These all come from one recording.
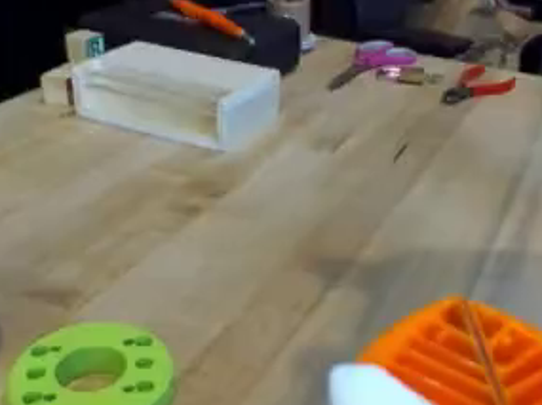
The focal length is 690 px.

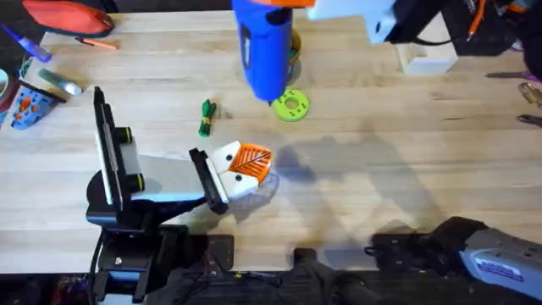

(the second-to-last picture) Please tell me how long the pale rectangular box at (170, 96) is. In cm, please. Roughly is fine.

21 centimetres

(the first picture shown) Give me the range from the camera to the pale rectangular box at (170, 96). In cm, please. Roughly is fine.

68 centimetres

